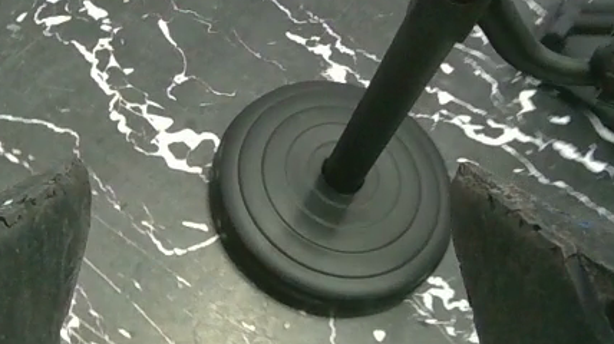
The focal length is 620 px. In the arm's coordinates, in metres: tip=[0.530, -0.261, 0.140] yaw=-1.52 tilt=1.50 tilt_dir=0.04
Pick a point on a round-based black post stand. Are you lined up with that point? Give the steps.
Round-based black post stand: pixel (329, 179)
Going straight down, the gripper lands at: (215, 320)
Gap right in the image ≈ 0.044 m
Gap up in the image ≈ 0.057 m
Image right, in the arm's axes = (cos(yaw), sin(yaw)) = (cos(-1.52), sin(-1.52)) = (0.051, -0.999)
Image up, in the arm's axes = (-sin(yaw), cos(yaw)) = (0.999, 0.051)
Move = gap right * image right + gap up * image up = 0.044 * (0.051, -0.999) + 0.057 * (0.999, 0.051) = (0.059, -0.041) m
Goal = tip + move = (0.530, -0.261) + (0.059, -0.041) = (0.589, -0.302) m
Length of the move = sqrt(0.059^2 + (-0.041)^2) = 0.072 m
Lined up (within 0.02 m)? 0.072 >= 0.02, so no
